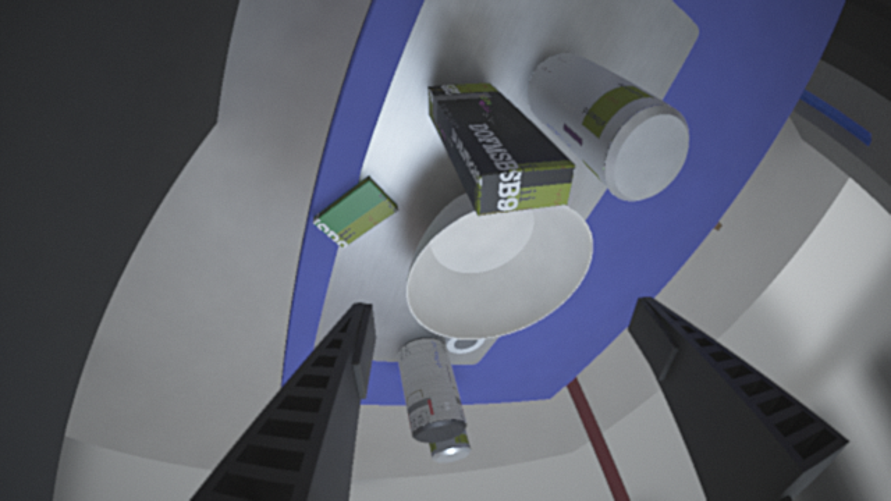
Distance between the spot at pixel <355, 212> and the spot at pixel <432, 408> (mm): 231
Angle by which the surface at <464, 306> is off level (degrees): 63
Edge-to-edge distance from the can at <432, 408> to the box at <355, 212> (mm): 179
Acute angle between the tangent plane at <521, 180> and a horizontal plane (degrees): 0
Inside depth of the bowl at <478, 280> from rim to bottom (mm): 64
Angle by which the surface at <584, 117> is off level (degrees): 90
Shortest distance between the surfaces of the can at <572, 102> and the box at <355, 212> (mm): 139
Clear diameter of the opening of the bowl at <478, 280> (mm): 166
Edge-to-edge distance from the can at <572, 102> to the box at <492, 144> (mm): 30
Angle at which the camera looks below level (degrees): 46
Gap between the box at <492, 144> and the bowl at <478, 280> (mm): 40
